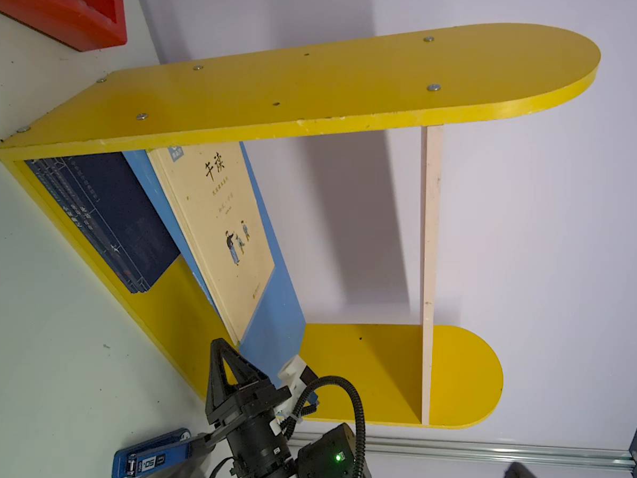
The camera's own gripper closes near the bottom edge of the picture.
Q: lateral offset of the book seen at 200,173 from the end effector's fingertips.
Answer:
173 mm left
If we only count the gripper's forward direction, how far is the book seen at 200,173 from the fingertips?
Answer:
347 mm
